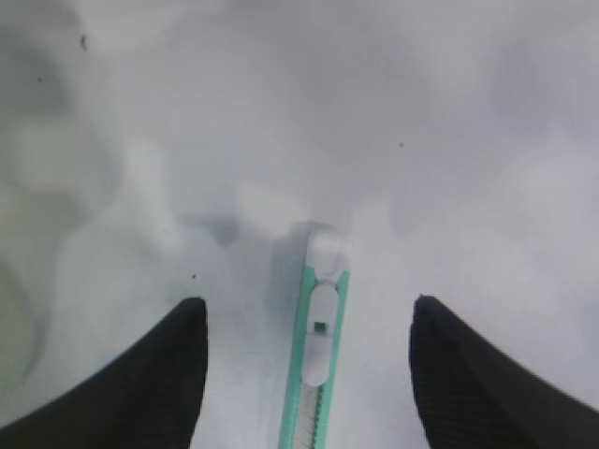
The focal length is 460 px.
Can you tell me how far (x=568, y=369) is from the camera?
16.5 cm

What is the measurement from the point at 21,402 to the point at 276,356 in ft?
0.286

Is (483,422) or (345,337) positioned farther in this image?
(345,337)

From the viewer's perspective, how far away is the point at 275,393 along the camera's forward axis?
0.527ft

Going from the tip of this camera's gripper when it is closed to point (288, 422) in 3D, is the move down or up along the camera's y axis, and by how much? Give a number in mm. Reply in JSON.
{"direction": "down", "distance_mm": 40}

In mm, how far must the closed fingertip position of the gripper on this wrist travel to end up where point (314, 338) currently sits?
29

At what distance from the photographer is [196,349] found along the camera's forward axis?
10.9 cm

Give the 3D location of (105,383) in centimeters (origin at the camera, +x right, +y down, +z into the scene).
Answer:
(-3.3, 3.0, 8.0)

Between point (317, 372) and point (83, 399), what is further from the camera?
point (317, 372)

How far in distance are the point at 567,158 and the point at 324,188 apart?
85 mm

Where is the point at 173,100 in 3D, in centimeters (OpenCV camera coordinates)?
(-4.3, -3.7, 15.5)

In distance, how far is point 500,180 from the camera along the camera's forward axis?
0.161m

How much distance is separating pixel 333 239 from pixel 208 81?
0.068 metres

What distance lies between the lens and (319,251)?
0.148 meters

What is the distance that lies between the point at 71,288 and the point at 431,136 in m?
0.133

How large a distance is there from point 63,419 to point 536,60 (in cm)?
16.9

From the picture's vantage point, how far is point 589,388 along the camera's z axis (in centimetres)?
16.6

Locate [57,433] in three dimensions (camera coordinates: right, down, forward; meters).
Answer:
(-0.034, 0.031, 0.064)

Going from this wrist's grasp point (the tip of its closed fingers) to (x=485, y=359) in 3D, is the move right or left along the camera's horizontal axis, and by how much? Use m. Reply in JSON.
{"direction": "right", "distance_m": 0.032}

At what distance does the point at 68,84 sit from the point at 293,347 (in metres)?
0.115

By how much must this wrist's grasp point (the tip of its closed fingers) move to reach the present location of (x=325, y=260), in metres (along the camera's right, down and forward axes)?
(0.006, -0.015, 0.027)

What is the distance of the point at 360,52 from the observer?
15.7 cm

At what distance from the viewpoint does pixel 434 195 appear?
0.526ft

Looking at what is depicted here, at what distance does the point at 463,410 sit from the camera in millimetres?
86
